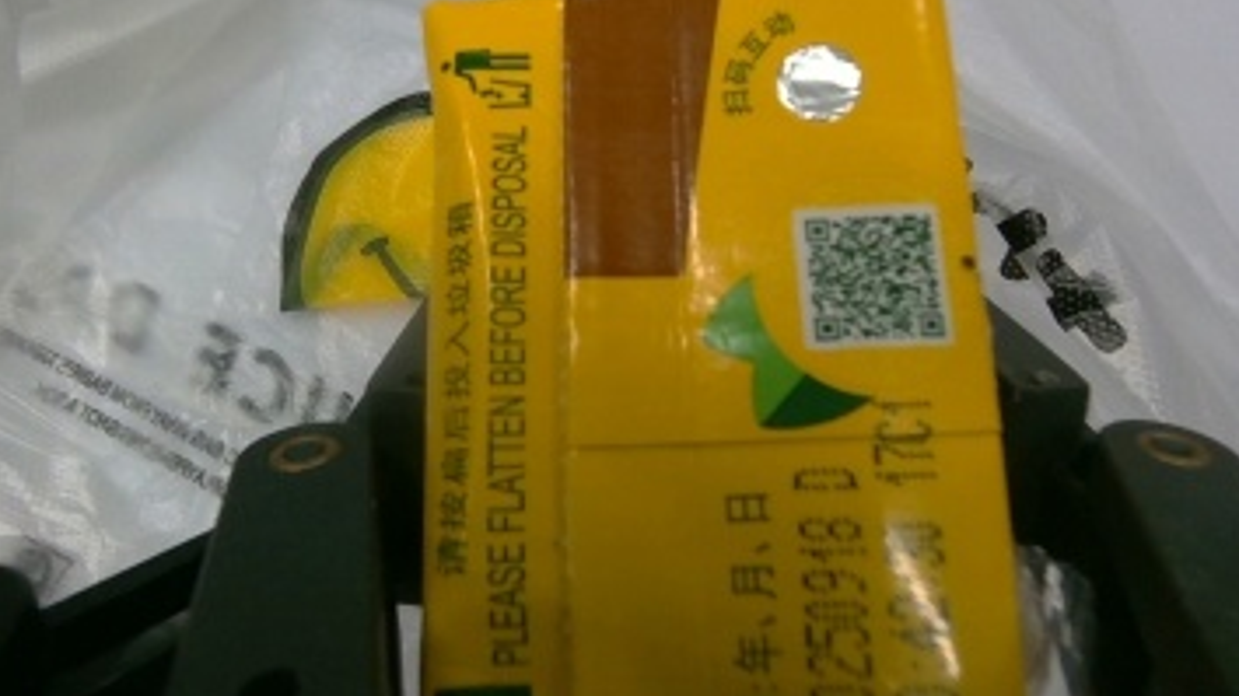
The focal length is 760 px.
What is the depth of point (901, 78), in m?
0.071
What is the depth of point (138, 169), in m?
0.174
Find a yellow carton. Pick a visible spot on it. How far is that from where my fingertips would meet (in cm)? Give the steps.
Where the fingertips would meet: pixel (709, 337), depth ≈ 11.2 cm
Yellow carton: pixel (719, 547), depth ≈ 6.5 cm
Ahead = object depth − fingertip depth = 6.5 − 11.2 = -4.7 cm
Right of the fingertips ≈ -0.3 cm
Down from the fingertips ≈ 1.5 cm
Straight-line distance = √(ahead² + right² + down²) = √((-4.7)² + (-0.3)² + 1.5²) = 4.9 cm
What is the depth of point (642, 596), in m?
0.065
